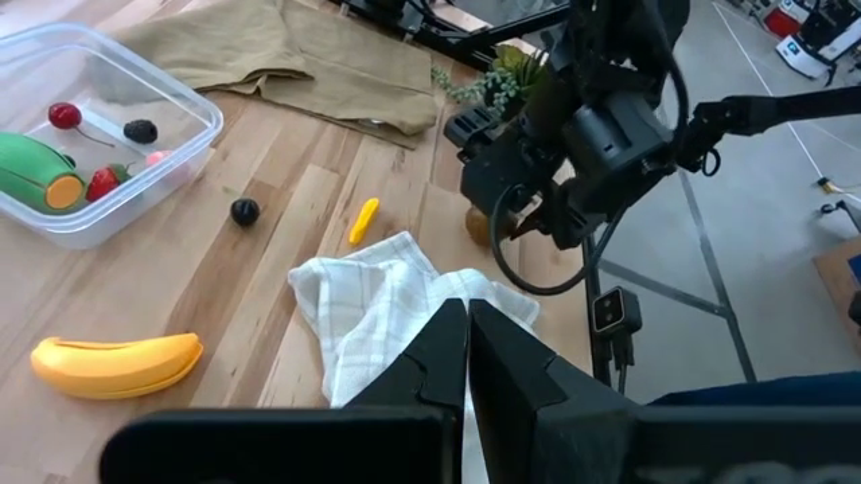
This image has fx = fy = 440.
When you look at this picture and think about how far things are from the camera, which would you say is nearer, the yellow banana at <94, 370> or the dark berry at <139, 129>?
the yellow banana
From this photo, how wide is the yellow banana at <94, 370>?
0.036 m
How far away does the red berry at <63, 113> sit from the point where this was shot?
0.378 m
